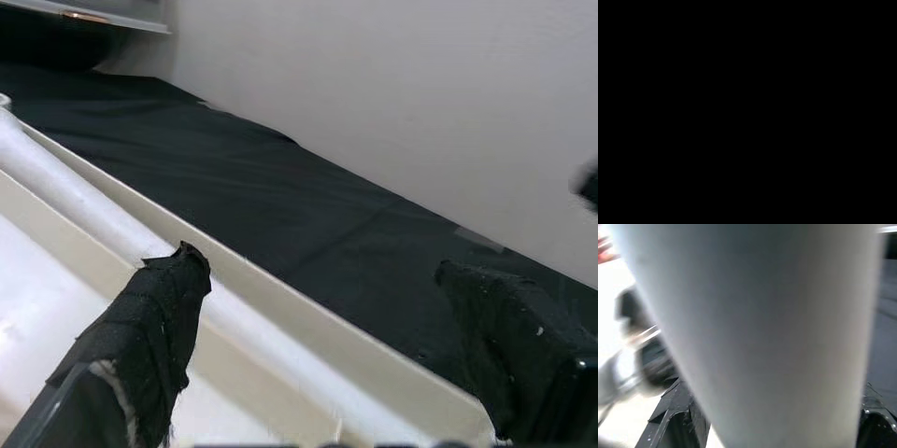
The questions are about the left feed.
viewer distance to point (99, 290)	20.1 cm
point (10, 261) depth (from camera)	20.0 cm
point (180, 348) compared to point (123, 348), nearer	point (123, 348)
